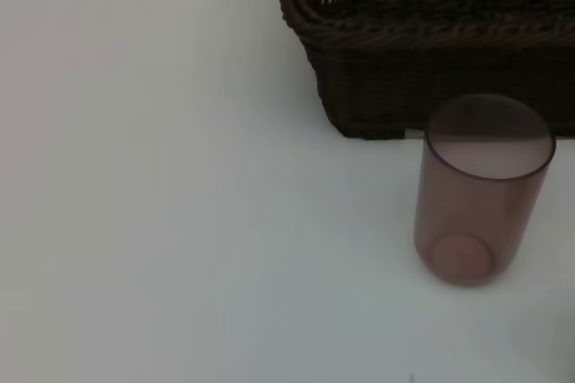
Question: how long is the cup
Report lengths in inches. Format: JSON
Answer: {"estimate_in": 4}

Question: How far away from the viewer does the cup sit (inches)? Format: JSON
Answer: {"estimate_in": 16}

